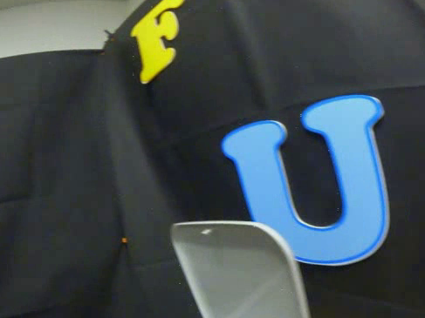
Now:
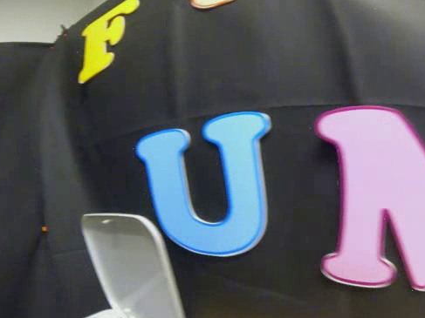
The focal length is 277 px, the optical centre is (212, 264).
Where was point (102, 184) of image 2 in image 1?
[183, 190]
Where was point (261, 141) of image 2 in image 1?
[374, 128]
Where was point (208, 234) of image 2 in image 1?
[317, 240]
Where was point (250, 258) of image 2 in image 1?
[362, 266]
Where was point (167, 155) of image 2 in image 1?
[260, 152]
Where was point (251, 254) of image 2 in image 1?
[366, 262]
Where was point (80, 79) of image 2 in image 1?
[143, 79]
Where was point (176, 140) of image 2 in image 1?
[270, 134]
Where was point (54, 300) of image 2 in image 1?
[138, 315]
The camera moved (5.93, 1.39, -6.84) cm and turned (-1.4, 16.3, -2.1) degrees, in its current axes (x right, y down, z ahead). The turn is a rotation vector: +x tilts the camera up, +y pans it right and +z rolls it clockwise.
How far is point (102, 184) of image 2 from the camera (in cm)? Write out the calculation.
Same point in image 1: (183, 190)
Lens distortion: too large to triangulate
Estimated depth ~ 71.5 cm
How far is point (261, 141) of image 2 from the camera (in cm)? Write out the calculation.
Same point in image 1: (374, 128)
Lens distortion: too large to triangulate
Estimated depth ~ 40.6 cm
